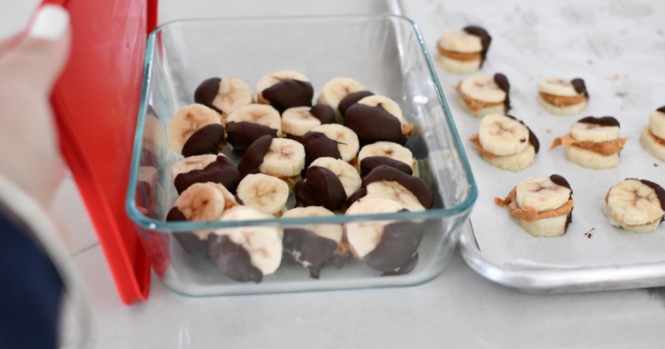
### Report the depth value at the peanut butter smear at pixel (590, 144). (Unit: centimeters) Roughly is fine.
Estimated at 48 centimetres.

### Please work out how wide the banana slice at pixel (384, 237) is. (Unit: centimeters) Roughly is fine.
Roughly 4 centimetres.

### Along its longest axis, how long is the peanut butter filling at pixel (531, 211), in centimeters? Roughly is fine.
Estimated 4 centimetres.

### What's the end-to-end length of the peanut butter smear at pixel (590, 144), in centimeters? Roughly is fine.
4 centimetres.

